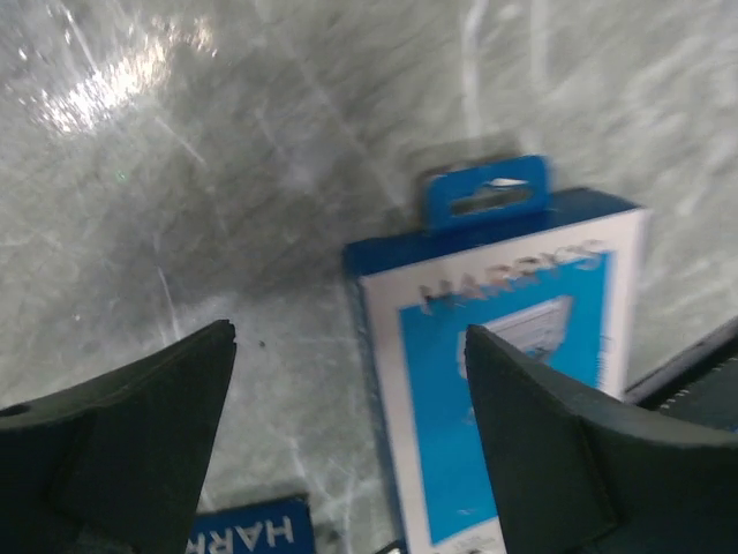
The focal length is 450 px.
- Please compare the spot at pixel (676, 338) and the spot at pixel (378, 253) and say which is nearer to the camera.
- the spot at pixel (378, 253)
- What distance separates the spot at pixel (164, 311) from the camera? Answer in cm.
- 17.0 centimetres
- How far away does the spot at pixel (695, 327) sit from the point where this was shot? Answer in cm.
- 26.0 centimetres
